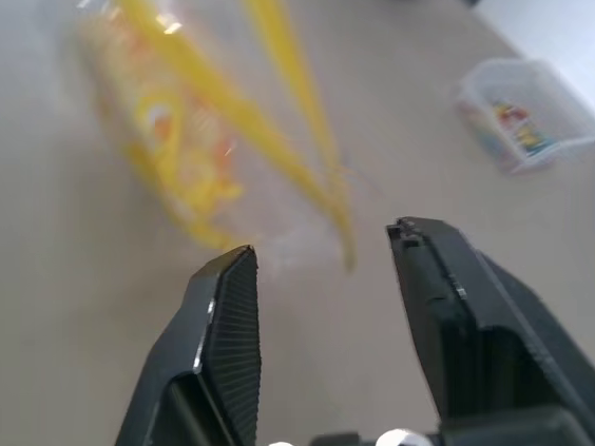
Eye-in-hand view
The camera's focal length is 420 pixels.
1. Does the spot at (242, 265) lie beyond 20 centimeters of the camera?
No.
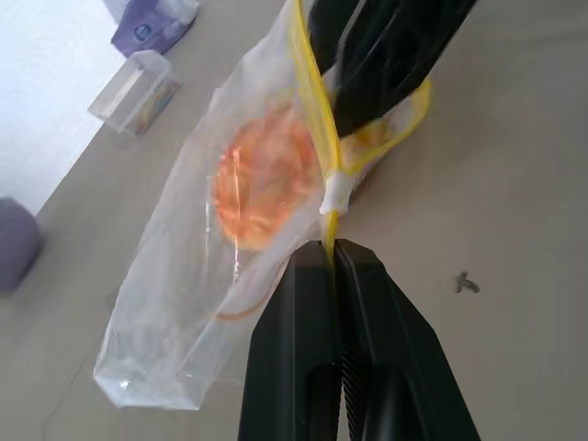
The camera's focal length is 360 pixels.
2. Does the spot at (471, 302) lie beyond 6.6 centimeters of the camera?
Yes.
